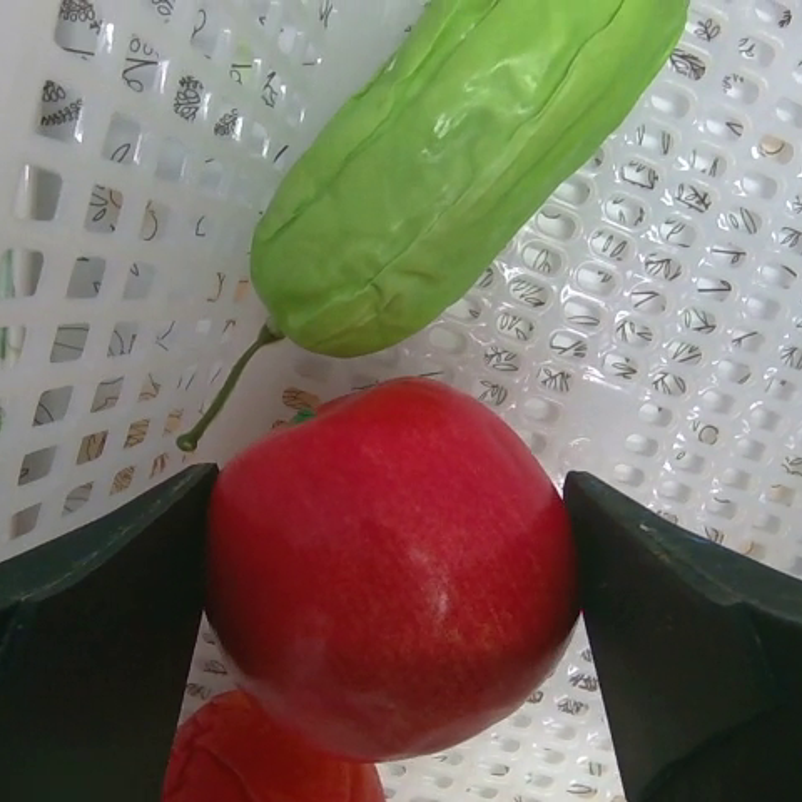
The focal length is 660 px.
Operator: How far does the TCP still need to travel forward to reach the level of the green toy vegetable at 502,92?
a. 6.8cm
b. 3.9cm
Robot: b. 3.9cm
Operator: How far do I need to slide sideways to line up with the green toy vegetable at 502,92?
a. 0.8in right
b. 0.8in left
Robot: a. 0.8in right
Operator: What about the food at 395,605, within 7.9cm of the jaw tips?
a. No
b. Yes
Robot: b. Yes
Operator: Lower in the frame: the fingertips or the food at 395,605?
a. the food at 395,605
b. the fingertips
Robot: a. the food at 395,605
